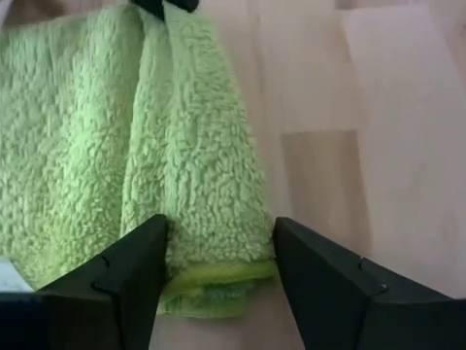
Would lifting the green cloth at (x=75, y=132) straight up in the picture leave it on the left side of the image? yes
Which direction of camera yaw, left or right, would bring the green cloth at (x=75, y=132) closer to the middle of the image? left
